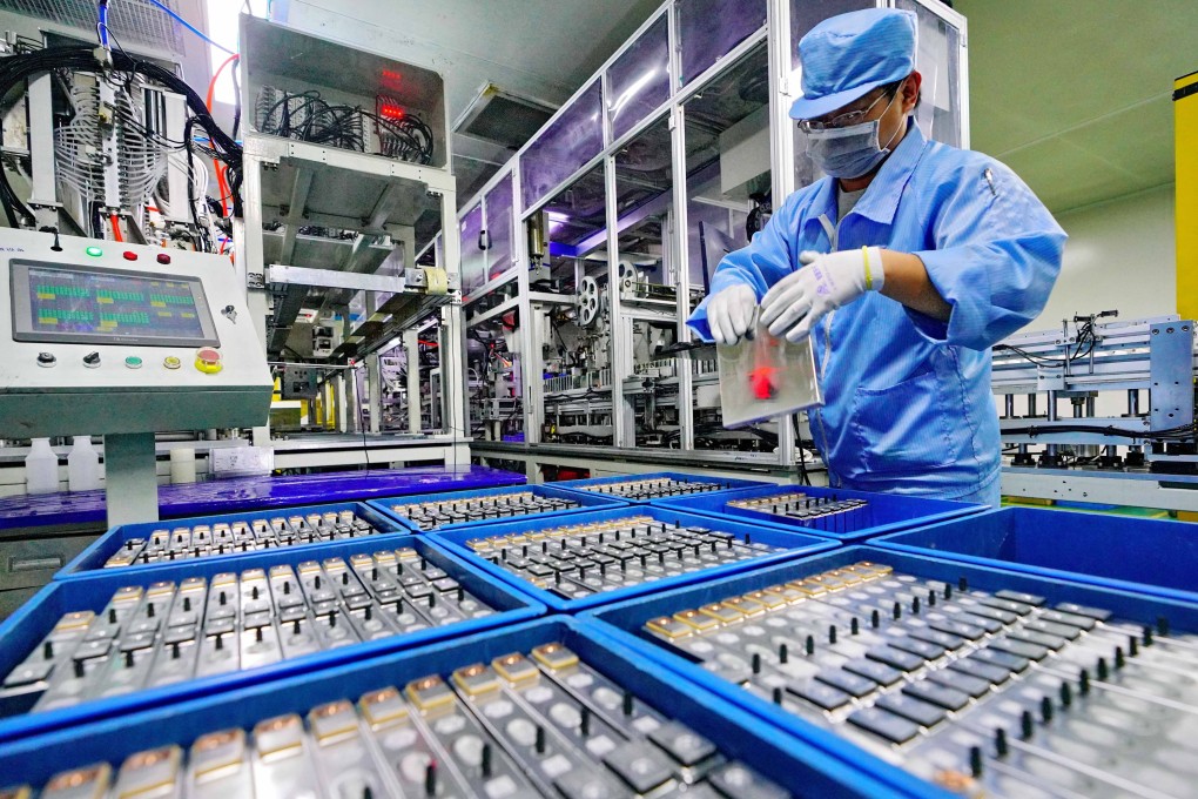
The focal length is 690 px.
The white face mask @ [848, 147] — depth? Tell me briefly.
Close to 114.4 centimeters.

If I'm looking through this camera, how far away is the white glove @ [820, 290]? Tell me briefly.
Its depth is about 100.1 centimeters.

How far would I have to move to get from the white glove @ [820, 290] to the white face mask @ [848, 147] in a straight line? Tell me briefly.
About 31.0 centimeters.

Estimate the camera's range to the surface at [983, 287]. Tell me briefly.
The surface at [983, 287] sits about 93.1 centimeters away.

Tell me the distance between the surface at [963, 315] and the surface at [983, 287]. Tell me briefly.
About 4.5 centimeters, straight-line.

